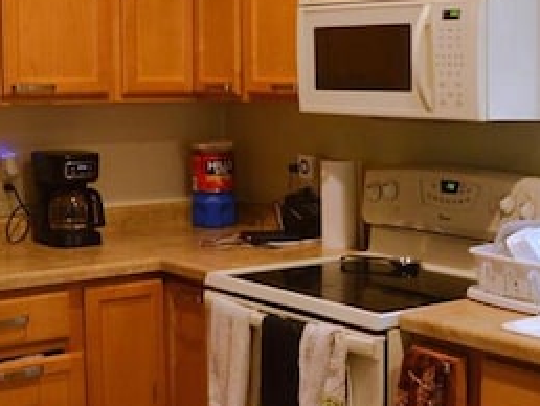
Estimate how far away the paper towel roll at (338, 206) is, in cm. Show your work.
Opposite edges: (336, 159), (337, 253)
True size ~ 29.5 cm
Size in the image = sqrt((337 - 336)**2 + (253 - 159)**2) = 94 px
Focal length ~ 1210 px
Depth = focal length * true size / size in the image = 1210 * 29.5 / 94 = 379.7 cm
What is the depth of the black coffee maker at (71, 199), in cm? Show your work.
Opposite edges: (66, 150), (66, 247)
True size ~ 31.2 cm
Size in the image = 247 - 150 = 97 px
Depth = focal length * true size / size in the image = 1210 * 31.2 / 97 = 389.2 cm
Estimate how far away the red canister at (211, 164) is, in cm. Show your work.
Opposite edges: (211, 141), (211, 194)
True size ~ 18.3 cm
Size in the image = 194 - 141 = 53 px
Depth = focal length * true size / size in the image = 1210 * 18.3 / 53 = 417.8 cm
